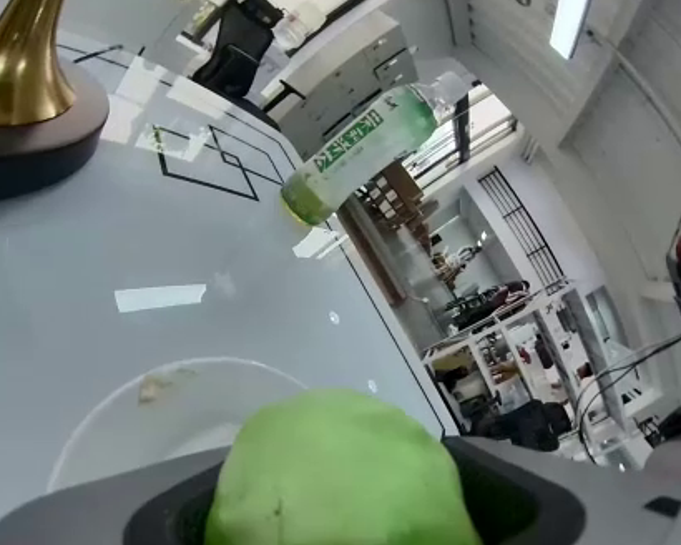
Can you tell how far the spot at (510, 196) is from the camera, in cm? 594.2 cm
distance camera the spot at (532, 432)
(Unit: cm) 138.4 cm
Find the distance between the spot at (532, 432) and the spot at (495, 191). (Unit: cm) 647.0 cm
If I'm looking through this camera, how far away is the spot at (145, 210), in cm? 13.3 cm
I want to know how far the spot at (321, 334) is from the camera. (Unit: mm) 202 mm
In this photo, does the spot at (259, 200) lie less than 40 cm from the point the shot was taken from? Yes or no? Yes
